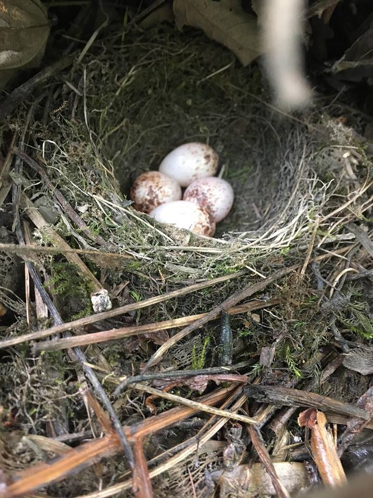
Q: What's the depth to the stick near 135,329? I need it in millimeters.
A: About 144 mm.
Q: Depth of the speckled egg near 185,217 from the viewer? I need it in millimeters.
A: About 177 mm.
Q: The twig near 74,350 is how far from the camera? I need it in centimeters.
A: About 14.0 cm.
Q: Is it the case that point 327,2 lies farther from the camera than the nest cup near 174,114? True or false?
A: False.
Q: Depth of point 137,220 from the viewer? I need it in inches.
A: About 6.7 in.
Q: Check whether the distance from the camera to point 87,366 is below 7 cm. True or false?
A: False.
